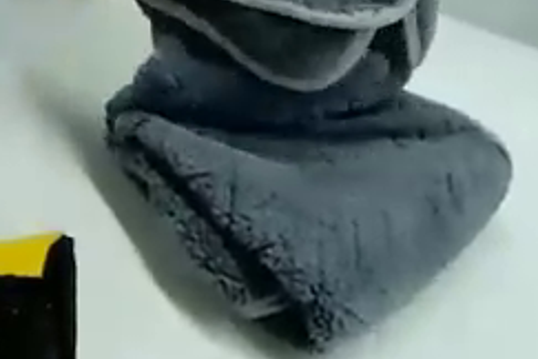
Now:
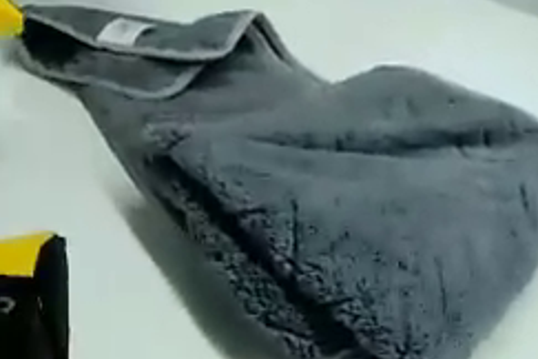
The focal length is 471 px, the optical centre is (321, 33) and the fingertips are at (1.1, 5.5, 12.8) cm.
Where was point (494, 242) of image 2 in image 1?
[414, 215]
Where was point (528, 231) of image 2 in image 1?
[451, 211]
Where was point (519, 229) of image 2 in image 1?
[442, 208]
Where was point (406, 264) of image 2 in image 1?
[325, 221]
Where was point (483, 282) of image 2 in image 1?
[400, 247]
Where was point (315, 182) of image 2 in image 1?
[255, 155]
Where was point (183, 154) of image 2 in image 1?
[146, 133]
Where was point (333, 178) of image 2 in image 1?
[271, 154]
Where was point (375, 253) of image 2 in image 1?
[298, 210]
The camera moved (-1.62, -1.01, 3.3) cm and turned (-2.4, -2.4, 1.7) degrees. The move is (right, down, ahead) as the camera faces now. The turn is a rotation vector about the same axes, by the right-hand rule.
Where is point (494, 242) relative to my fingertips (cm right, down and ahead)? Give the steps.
Same point in image 1: (414, 215)
Lens distortion: too large to triangulate
Estimated depth ≈ 15.9 cm
Right of the camera ≈ 6.6 cm
Down from the camera ≈ 8.0 cm
From the fingertips = (right, down, depth) - fingertips = (6.6, 8.0, 15.9) - (1.1, 5.5, 12.8) = (5.5, 2.5, 3.1) cm
Between the fingers? no
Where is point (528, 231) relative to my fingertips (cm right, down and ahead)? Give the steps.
Same point in image 1: (451, 211)
Lens distortion: too large to triangulate
Estimated depth ≈ 17.3 cm
Right of the camera ≈ 8.7 cm
Down from the camera ≈ 8.4 cm
From the fingertips = (right, down, depth) - fingertips = (8.7, 8.4, 17.3) - (1.1, 5.5, 12.8) = (7.6, 2.9, 4.5) cm
Between the fingers? no
